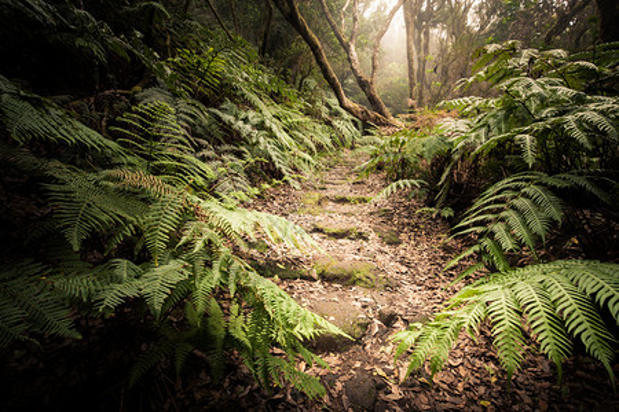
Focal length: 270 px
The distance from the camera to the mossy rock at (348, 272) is 1.65m.
